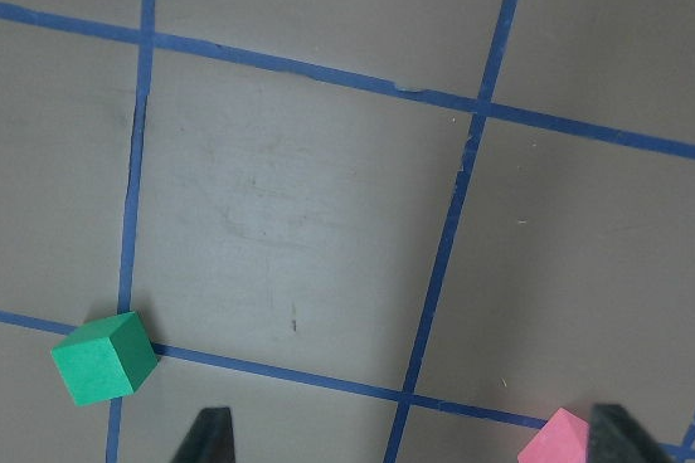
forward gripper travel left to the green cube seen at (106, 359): 260 millimetres
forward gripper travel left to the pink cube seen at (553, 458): 273 millimetres
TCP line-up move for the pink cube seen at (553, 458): Right: 127 millimetres, down: 163 millimetres
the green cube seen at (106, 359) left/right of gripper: Left
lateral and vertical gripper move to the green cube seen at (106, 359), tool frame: Left: 210 millimetres, down: 80 millimetres
